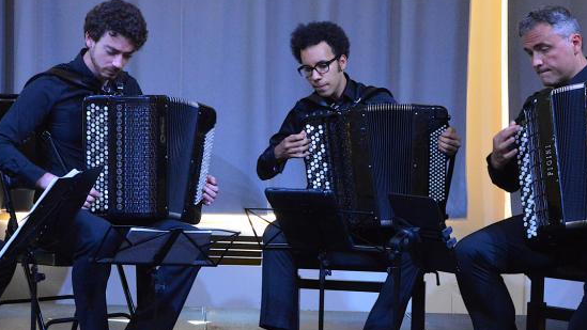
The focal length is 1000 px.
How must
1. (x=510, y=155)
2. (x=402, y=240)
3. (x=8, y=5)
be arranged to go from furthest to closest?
(x=8, y=5)
(x=510, y=155)
(x=402, y=240)

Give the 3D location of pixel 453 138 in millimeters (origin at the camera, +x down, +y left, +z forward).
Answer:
(-107, -634, 4037)

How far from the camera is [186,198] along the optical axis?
13.0 feet

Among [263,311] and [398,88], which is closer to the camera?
[263,311]

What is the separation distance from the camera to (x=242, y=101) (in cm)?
550

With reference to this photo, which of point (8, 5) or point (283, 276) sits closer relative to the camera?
point (283, 276)

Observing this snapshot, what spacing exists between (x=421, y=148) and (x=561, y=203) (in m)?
0.67

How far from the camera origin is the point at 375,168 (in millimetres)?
3964

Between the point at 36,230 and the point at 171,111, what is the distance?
35.5 inches

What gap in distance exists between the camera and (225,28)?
18.0 ft

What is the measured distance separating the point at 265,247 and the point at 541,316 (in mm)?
1079

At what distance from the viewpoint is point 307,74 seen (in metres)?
4.38

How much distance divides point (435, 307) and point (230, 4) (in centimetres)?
201

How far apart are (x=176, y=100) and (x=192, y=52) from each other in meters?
1.64

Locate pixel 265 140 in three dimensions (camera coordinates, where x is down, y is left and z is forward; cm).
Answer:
(-14, 15, 551)

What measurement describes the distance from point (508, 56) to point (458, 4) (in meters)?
0.39

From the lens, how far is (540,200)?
354 centimetres

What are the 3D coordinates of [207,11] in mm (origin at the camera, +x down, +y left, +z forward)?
(-846, 469, 5469)

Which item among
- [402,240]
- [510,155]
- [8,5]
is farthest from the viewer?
[8,5]

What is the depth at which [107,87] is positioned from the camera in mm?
4141

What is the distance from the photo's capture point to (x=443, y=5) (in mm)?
5543

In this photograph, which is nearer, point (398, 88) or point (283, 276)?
point (283, 276)

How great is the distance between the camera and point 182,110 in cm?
389
